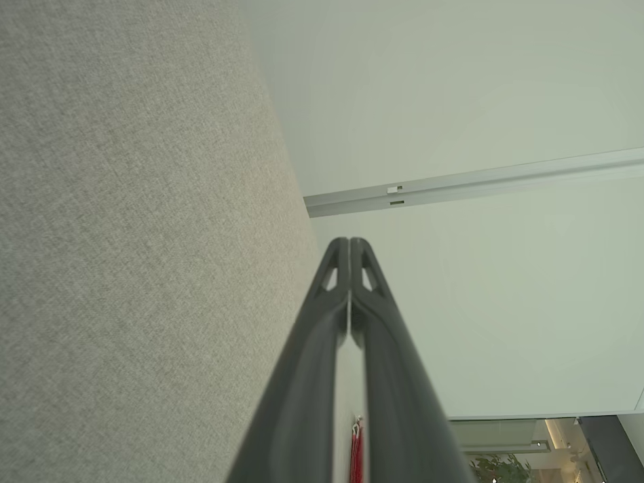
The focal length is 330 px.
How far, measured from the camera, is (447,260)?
0.871 m

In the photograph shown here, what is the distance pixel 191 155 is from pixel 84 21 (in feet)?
0.302

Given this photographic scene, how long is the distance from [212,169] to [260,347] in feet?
0.517

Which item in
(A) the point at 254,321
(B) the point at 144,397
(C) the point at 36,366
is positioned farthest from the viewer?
(A) the point at 254,321

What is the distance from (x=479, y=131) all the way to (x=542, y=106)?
0.124 metres

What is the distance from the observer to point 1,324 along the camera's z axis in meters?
0.128

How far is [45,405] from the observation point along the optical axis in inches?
5.55

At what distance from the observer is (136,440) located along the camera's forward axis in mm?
179

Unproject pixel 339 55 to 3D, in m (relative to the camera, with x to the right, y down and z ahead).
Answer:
(0.035, -0.369, 0.638)

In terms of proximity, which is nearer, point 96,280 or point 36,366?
point 36,366

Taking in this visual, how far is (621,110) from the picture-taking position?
1.934 feet

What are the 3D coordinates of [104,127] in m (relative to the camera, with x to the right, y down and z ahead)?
(-0.114, -0.060, 0.174)

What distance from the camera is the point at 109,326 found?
0.554 feet

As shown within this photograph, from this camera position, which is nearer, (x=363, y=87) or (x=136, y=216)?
(x=136, y=216)

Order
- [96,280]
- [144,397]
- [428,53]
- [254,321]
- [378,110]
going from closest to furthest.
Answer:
[96,280], [144,397], [254,321], [428,53], [378,110]

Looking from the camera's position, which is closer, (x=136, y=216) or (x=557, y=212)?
(x=136, y=216)

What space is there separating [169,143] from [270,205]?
0.471 ft

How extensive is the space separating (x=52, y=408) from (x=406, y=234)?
2.583 feet

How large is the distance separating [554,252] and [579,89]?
1.273 feet

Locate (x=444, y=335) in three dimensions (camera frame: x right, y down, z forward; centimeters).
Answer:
(38.9, 29.7, 103.3)

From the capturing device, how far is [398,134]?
706mm

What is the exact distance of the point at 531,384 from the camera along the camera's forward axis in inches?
42.45

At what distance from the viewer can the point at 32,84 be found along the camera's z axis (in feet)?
0.463
